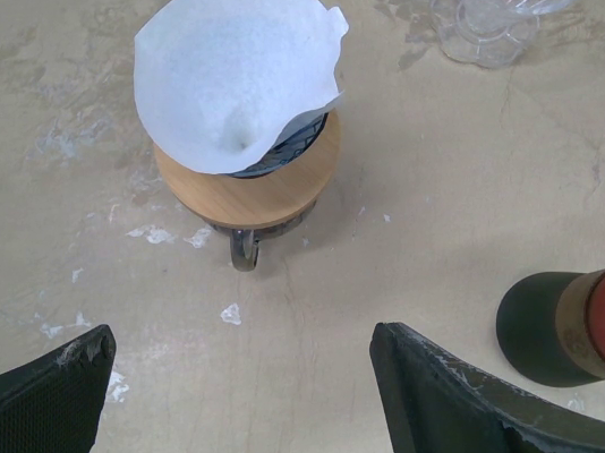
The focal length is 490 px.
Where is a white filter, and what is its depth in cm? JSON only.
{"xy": [239, 44], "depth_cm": 27.2}
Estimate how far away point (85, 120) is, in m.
0.429
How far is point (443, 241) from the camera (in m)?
0.405
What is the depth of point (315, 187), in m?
0.303
